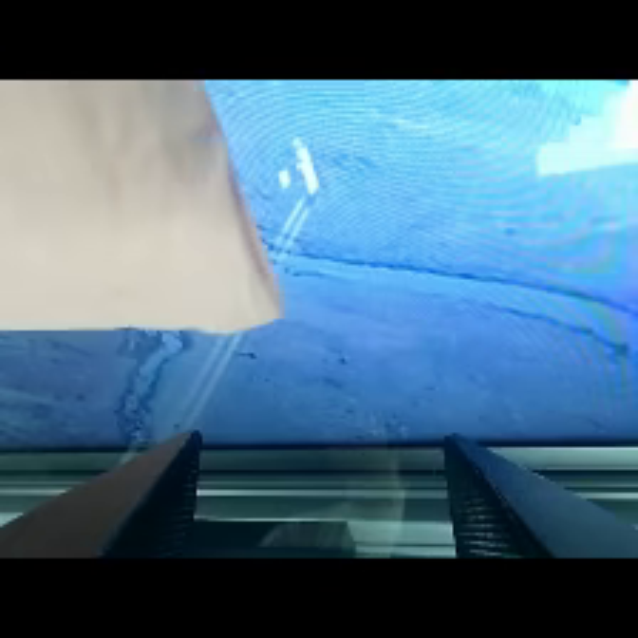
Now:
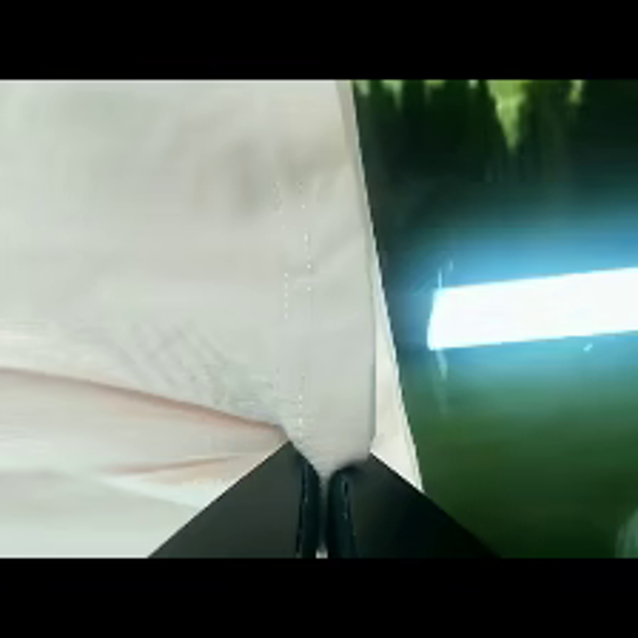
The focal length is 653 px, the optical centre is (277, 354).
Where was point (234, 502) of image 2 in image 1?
on the gripper
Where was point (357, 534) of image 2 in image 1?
on the gripper
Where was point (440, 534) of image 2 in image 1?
on the gripper
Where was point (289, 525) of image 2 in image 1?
on the gripper
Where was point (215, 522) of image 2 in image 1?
on the gripper
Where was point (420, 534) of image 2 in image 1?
on the gripper
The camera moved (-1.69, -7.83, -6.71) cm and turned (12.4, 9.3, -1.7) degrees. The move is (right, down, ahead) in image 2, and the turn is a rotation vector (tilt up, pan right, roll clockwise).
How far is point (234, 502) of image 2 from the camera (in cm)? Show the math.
Same point in image 1: it moves with the camera, so can't triangulate
Depth ≈ 11.8 cm
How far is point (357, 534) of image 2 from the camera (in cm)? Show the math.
Same point in image 1: it moves with the camera, so can't triangulate
Depth ≈ 10.9 cm
